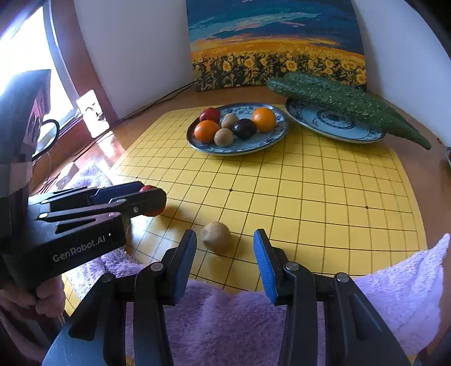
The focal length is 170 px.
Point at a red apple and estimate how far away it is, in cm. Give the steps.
Pixel: (210, 113)
Opposite edges: (200, 114), (220, 115)
Size in the image = √((220 − 200)² + (115 − 114)²) = 20 px
True size ≈ 2.9 cm
Distance from the camera = focal length × true size ÷ size in the image = 170 × 2.9 ÷ 20 = 24.6 cm
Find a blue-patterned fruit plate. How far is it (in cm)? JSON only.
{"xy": [329, 124], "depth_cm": 21.7}
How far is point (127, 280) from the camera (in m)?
0.07
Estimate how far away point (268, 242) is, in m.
0.10
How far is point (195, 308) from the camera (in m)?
0.09
